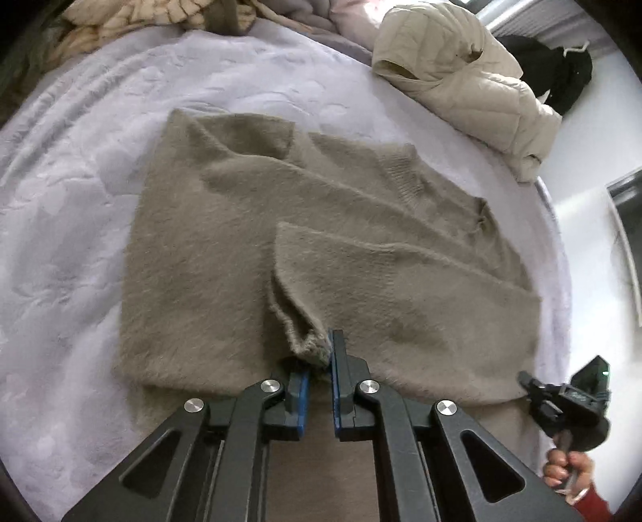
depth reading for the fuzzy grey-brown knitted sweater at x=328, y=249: 13.0 centimeters
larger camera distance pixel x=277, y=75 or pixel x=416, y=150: pixel x=416, y=150
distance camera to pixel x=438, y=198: 19.8 centimeters
